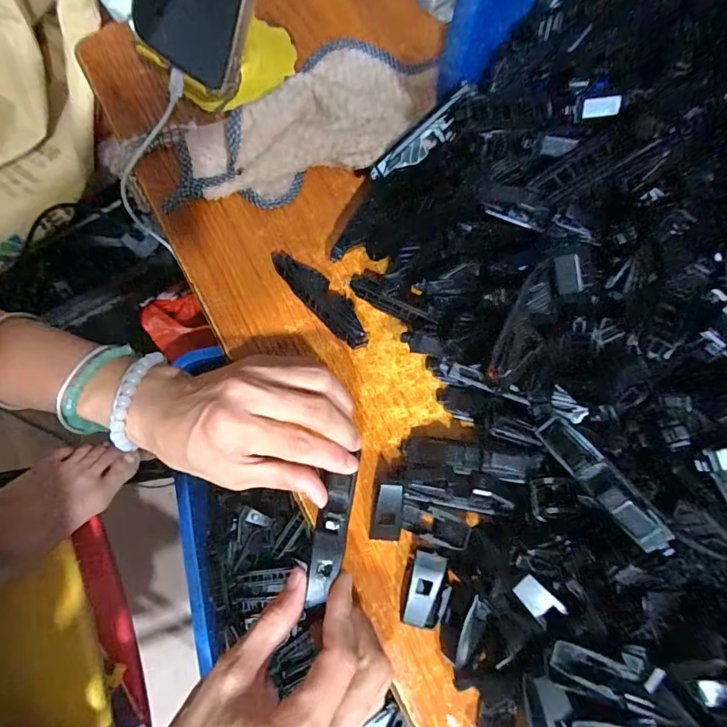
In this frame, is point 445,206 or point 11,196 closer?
point 445,206

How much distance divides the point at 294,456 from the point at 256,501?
399mm

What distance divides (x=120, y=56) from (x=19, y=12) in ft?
1.323

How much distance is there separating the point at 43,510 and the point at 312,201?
15.28 inches

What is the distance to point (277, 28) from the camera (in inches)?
13.77

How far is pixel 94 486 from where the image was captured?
1.433 feet

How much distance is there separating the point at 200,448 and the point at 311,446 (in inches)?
2.25

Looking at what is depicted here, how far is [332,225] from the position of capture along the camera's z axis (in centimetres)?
31.3

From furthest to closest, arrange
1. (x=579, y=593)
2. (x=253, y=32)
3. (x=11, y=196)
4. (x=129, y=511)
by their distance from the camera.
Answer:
(x=129, y=511) → (x=11, y=196) → (x=253, y=32) → (x=579, y=593)

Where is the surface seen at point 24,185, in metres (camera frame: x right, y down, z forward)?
(-0.483, -0.253, 0.614)

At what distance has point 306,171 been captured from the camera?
1.035 ft

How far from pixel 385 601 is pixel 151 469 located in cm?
56.8

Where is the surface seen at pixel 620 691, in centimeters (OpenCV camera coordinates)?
(12.7, 16.3, 21.7)

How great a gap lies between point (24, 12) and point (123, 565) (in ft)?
2.682

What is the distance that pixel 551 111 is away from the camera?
28.2 centimetres

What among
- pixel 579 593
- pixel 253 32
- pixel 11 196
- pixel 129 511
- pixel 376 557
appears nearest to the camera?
pixel 579 593

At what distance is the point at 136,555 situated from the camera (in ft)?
2.452

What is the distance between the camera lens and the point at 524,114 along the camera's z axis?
28.0cm

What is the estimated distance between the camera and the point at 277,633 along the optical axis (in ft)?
0.699

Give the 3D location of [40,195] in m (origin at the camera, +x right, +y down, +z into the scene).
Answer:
(-0.451, -0.234, 0.602)

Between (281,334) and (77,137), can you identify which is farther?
(77,137)

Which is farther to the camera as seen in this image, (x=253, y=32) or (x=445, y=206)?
(x=253, y=32)

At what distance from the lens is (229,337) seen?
0.287 metres
